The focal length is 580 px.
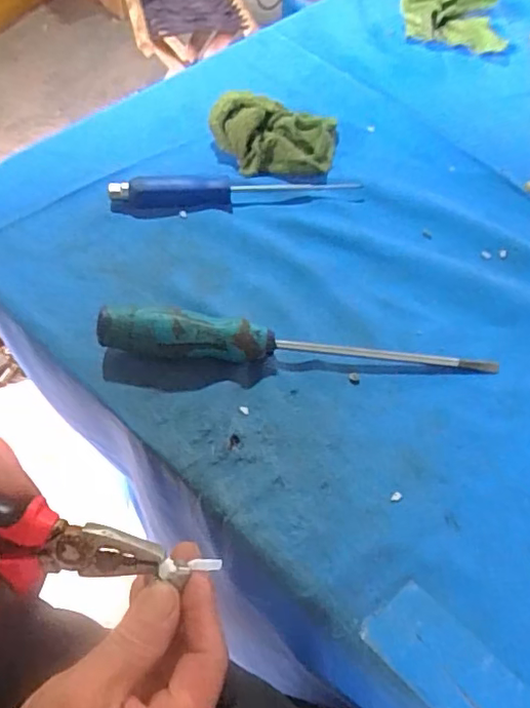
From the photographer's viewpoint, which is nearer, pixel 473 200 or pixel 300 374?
pixel 300 374

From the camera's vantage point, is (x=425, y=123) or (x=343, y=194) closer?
(x=343, y=194)

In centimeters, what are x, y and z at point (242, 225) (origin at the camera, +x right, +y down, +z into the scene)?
(-1.8, -9.6, 45.5)

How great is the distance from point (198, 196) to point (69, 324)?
148mm

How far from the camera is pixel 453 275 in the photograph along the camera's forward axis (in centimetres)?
43.2

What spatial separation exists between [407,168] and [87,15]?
182.7 cm

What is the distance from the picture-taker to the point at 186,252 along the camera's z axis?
43.3cm

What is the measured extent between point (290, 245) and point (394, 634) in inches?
10.84

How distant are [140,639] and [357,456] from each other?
159mm

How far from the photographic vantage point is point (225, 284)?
41.6cm

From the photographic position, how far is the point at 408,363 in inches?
14.99

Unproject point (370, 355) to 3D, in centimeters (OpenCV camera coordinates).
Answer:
(6.8, 0.2, 38.0)

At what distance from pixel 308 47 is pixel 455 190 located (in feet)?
0.756

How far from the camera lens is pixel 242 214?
462mm

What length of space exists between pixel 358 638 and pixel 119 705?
0.389 ft

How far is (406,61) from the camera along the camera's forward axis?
615 millimetres

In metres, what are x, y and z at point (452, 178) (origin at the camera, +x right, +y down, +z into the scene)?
(0.151, -0.139, 0.496)

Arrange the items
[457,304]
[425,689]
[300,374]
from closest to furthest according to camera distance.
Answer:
[425,689] < [300,374] < [457,304]

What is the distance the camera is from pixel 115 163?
48.6cm

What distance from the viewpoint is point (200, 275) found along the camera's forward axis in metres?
0.421

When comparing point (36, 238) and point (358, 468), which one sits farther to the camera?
point (36, 238)

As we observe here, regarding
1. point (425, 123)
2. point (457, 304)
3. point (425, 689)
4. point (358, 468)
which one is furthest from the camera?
point (425, 123)

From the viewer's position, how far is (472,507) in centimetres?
32.6
